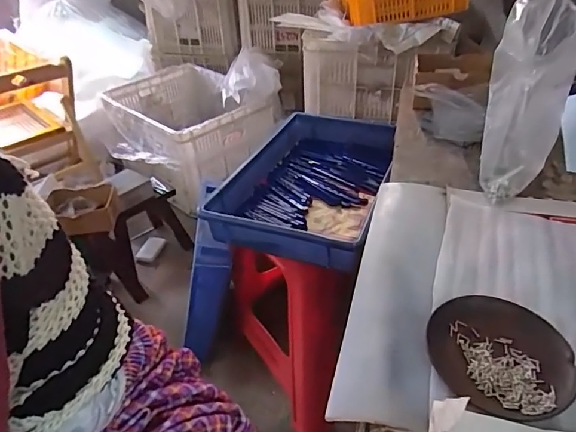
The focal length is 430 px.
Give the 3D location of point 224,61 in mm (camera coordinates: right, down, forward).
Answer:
(-288, -712, 1948)

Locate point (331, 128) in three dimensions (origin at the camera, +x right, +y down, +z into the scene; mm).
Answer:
(100, -202, 976)

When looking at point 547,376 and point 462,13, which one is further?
point 462,13

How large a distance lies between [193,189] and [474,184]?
1068mm

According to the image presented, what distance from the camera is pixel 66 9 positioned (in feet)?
6.90

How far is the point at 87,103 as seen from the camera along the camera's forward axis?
1624mm

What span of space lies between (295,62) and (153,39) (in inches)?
26.71

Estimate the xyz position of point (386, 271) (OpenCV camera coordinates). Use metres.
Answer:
(0.105, 0.058, 0.460)

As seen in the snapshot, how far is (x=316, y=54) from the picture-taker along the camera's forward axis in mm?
1267

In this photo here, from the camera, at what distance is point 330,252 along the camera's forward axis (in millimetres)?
651

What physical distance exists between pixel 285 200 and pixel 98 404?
581 mm

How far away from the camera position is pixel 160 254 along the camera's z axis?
145.9cm

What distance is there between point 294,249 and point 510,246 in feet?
1.05

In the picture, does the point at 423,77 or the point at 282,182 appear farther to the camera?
the point at 282,182

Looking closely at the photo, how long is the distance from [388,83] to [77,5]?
5.671 ft

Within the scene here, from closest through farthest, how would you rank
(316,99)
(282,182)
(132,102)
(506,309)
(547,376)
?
(547,376) → (506,309) → (282,182) → (316,99) → (132,102)

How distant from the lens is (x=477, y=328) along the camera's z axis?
0.39 m

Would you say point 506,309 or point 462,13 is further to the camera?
point 462,13

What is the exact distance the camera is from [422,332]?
0.39m

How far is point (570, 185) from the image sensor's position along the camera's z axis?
573 mm

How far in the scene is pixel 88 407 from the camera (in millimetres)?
279

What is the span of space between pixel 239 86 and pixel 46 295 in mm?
1377

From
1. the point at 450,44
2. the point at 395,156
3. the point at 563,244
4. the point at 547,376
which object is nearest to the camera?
the point at 547,376
